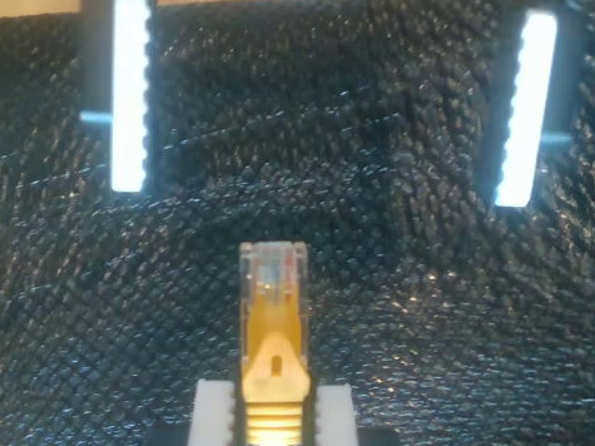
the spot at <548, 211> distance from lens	0.49 m.
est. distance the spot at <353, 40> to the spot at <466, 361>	0.22 m.
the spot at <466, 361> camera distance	0.48 m.
